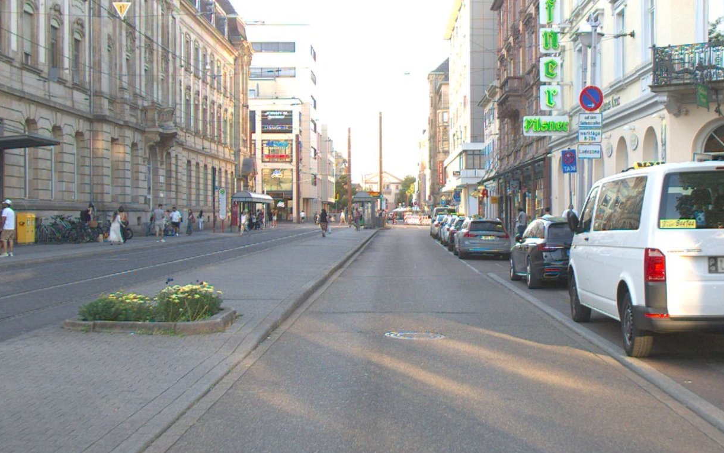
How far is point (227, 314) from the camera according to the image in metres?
12.4

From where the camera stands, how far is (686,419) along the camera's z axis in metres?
6.89

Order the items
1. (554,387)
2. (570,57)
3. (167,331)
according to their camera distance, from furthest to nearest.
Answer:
(570,57) > (167,331) > (554,387)

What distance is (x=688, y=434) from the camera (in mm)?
6429

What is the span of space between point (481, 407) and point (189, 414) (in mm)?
2214

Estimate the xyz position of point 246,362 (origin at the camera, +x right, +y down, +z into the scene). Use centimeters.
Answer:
(-116, 130, 975)

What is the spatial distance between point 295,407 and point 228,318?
16.8ft

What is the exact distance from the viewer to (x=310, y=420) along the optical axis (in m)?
7.04

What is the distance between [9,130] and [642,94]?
2754 cm

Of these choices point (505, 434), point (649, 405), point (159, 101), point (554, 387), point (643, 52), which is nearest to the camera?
point (505, 434)

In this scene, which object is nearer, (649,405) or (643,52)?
(649,405)

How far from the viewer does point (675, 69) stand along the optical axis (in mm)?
24401

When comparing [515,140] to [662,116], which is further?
[515,140]

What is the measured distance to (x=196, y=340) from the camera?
10.9 meters

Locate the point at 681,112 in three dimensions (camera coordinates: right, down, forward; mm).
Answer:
(8575, -2911, 25140)

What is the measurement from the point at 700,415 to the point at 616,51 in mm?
26172

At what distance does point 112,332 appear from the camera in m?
11.3

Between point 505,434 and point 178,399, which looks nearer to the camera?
point 505,434

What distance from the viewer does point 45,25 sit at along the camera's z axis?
4689cm

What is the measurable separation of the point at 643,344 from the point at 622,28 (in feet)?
76.0

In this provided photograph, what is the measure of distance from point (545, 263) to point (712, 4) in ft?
48.8

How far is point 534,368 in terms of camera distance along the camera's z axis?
911 cm

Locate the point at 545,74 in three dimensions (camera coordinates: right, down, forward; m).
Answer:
(7.75, -6.11, 39.86)
